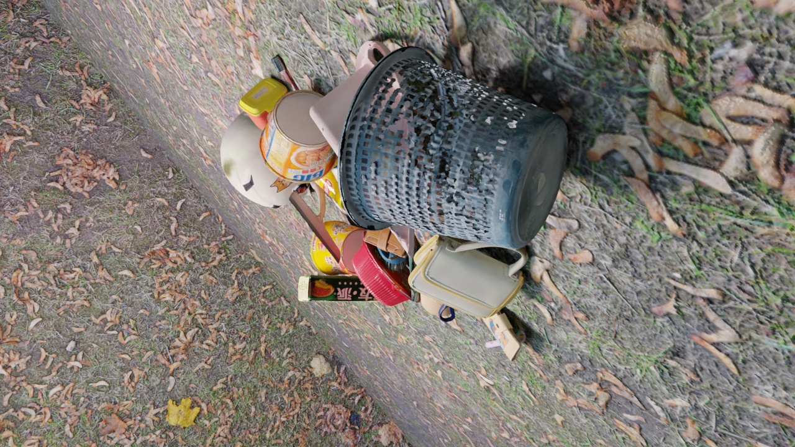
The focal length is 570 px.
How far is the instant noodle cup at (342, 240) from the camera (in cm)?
135.5
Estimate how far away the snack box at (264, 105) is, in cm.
116.9
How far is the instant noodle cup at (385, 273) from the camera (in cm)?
121.9
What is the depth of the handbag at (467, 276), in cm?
90.5
